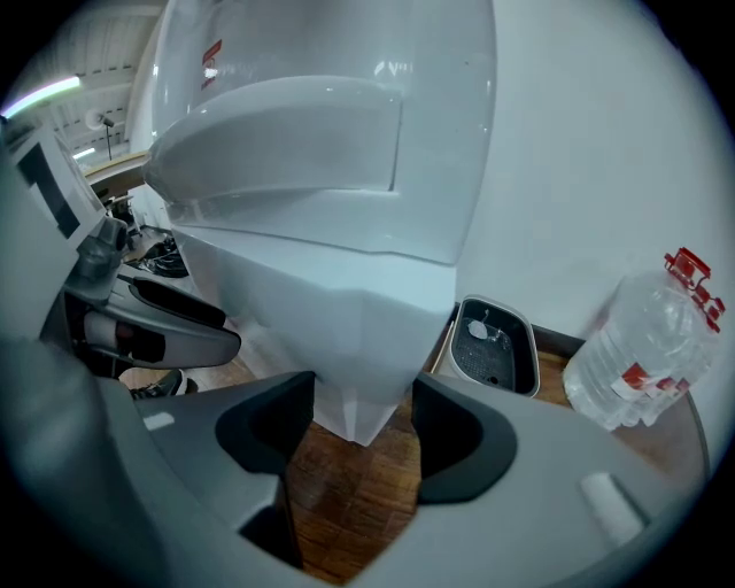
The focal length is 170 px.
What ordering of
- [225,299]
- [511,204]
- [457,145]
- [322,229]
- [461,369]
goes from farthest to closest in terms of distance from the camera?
[511,204]
[461,369]
[225,299]
[322,229]
[457,145]

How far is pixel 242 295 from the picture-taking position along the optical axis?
9.2 centimetres

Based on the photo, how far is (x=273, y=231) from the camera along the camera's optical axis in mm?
69

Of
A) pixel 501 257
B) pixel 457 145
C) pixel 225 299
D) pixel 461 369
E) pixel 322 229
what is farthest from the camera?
pixel 501 257

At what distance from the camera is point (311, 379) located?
86mm

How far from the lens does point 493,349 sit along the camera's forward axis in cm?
31.0

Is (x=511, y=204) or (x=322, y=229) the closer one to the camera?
(x=322, y=229)

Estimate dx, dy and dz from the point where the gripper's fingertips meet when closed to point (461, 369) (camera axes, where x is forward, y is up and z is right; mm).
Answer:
(115, -67, 146)

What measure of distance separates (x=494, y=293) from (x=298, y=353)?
0.495 meters

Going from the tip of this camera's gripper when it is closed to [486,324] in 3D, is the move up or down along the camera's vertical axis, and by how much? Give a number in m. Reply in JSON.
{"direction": "down", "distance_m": 0.033}

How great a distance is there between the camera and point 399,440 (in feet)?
0.897

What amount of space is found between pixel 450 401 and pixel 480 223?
41.6 cm

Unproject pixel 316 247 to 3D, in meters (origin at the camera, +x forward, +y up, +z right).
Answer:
(0.065, 0.016, -0.020)

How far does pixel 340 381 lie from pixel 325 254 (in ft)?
0.225

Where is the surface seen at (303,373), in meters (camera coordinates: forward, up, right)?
(0.084, -0.046, -0.034)

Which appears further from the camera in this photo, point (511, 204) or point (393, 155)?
point (511, 204)

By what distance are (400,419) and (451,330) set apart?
0.712 ft

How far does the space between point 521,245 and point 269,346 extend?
51.1cm

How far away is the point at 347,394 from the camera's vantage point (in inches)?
3.63

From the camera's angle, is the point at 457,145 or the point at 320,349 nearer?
the point at 457,145

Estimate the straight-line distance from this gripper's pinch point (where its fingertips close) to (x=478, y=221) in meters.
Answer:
0.409

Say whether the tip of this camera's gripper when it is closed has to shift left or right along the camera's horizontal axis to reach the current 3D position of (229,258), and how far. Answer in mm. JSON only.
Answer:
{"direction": "left", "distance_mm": 69}

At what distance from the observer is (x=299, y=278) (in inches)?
2.47

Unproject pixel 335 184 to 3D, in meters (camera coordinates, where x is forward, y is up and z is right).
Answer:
(0.050, 0.033, -0.010)

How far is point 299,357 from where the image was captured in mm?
94

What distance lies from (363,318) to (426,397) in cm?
5.0

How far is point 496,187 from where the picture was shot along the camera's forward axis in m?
0.293
